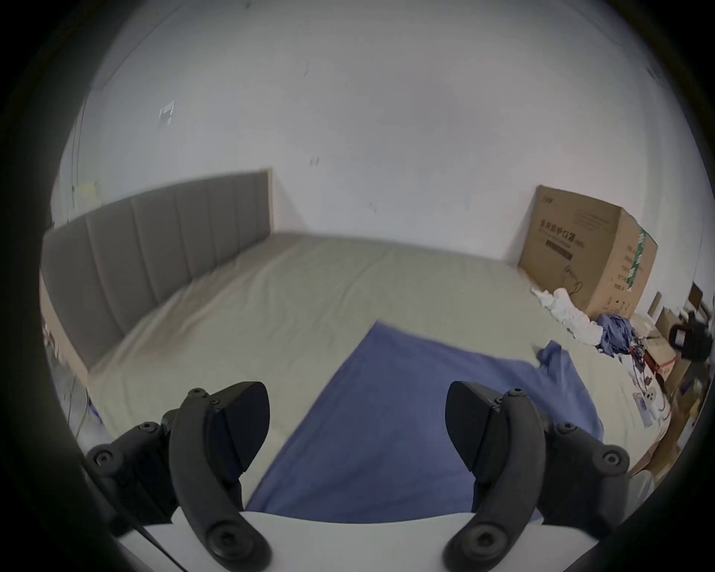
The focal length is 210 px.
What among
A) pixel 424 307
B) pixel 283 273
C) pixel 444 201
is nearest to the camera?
pixel 424 307

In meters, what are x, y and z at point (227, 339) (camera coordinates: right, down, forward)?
(-0.296, 0.119, 0.412)

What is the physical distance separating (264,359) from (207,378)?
0.125 m

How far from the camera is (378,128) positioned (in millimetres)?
854

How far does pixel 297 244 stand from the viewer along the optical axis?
979mm

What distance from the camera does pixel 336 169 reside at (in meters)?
0.992

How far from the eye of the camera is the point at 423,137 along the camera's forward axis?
84.3 cm

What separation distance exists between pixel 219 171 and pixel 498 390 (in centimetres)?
169.4

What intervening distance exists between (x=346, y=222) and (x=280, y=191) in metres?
0.427

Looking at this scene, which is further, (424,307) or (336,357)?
(424,307)

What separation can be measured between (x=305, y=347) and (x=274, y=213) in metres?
1.006

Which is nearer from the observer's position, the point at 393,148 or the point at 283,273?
the point at 283,273

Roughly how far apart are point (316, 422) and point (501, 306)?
2.155 ft

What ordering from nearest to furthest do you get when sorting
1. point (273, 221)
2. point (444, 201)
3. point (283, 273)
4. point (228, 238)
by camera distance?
point (283, 273) < point (228, 238) < point (444, 201) < point (273, 221)

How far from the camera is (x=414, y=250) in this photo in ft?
3.313

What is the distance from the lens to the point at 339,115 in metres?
0.843

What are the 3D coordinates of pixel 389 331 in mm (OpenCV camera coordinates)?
(73, 106, 483)

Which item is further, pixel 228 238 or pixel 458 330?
pixel 228 238

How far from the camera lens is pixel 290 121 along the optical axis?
88.0 cm

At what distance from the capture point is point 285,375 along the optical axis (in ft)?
1.160

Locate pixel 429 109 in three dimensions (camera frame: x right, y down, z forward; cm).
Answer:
(34.9, -87.3, 75.8)

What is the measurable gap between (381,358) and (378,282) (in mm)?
321

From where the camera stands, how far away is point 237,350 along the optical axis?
38.9 centimetres
